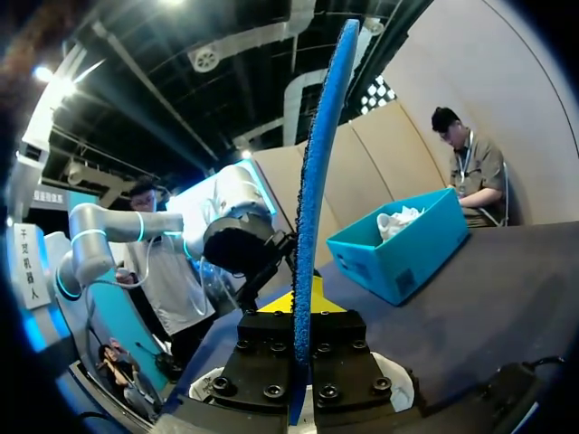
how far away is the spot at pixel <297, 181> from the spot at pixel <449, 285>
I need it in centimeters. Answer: Looks like 201.8 centimeters.
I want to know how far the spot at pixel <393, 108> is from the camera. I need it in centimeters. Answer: Close to 209.5 centimeters.
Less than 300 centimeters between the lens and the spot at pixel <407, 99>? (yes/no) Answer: Yes
